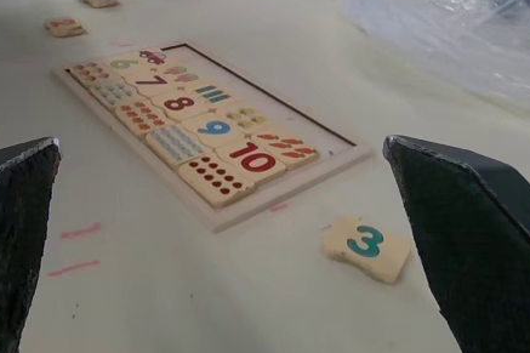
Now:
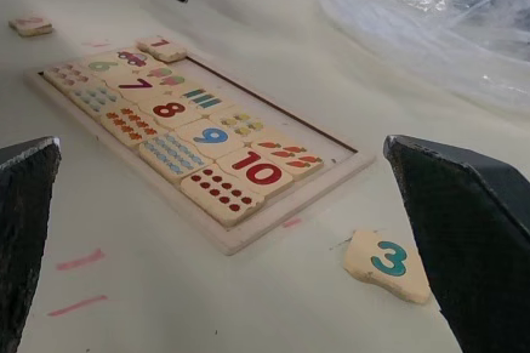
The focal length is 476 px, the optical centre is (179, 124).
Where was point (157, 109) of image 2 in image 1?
[167, 103]
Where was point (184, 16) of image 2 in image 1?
[209, 18]
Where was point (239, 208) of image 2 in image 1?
[229, 191]
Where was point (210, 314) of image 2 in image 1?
[188, 281]
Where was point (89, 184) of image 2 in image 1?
[97, 168]
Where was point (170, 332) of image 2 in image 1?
[150, 293]
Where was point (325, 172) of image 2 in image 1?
[320, 163]
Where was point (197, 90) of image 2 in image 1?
[208, 86]
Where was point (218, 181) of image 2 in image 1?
[214, 167]
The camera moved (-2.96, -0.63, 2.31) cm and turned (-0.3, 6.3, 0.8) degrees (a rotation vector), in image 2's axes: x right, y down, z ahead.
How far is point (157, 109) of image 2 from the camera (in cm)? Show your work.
In image 1: (167, 103)
Lens distortion: small
Without the rotation = (167, 103) rotated by (0.3, -6.3, -0.8) degrees = (114, 101)
Shift in x = 114 - 157 = -43 px
Pixels from centre = 114 - 179 = -65 px
Depth = (focal length * move right - pixels from centre * move ahead) / shift = (476 * (-2.96) - (-65) * 2.31) / (-43) = (-1408.96 - (-150.15)) / (-43) = -1258.81 / (-43) = 29.3 cm
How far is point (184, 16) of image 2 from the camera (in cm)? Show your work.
In image 1: (209, 18)
Lens distortion: small
Without the rotation = (209, 18) rotated by (0.3, -6.3, -0.8) degrees = (155, 15)
Shift in x = 155 - 184 = -29 px
Pixels from centre = 155 - 179 = -24 px
Depth = (focal length * move right - pixels from centre * move ahead) / shift = (476 * (-2.96) - (-24) * 2.31) / (-29) = (-1408.96 - (-55.44)) / (-29) = -1353.52 / (-29) = 46.7 cm
